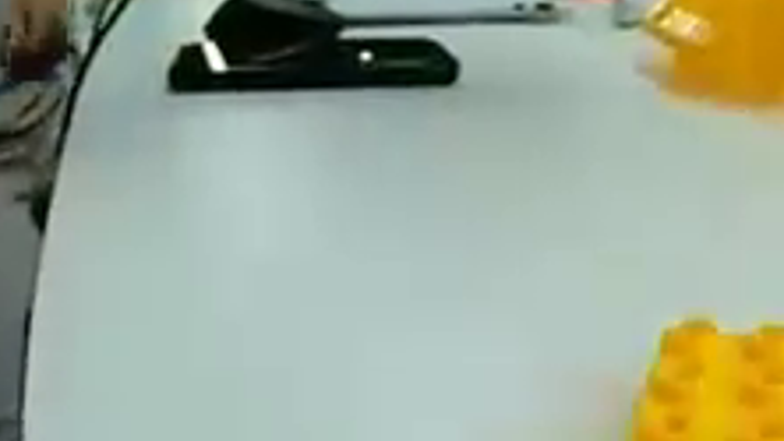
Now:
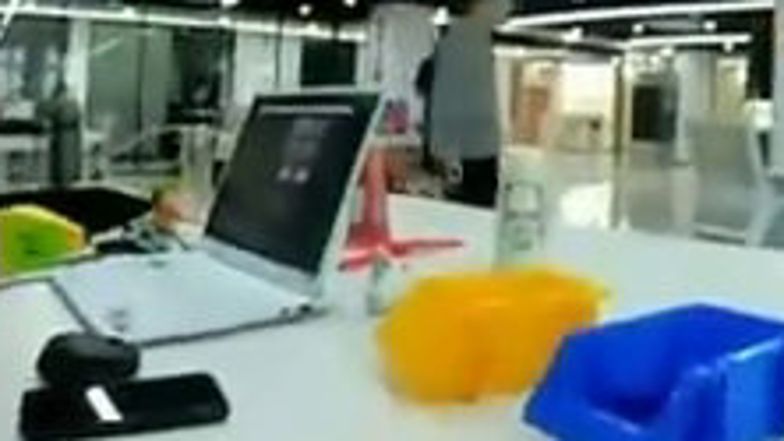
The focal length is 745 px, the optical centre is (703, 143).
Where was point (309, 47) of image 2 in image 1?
out of view
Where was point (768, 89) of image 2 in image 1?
out of view
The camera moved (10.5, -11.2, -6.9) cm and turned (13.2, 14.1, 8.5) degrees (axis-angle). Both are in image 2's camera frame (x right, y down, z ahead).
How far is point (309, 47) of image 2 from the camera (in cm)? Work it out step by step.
In image 1: out of view, so can't triangulate
Depth: about 503.5 cm
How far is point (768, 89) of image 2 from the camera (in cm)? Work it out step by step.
In image 1: out of view, so can't triangulate
Depth: about 512.5 cm
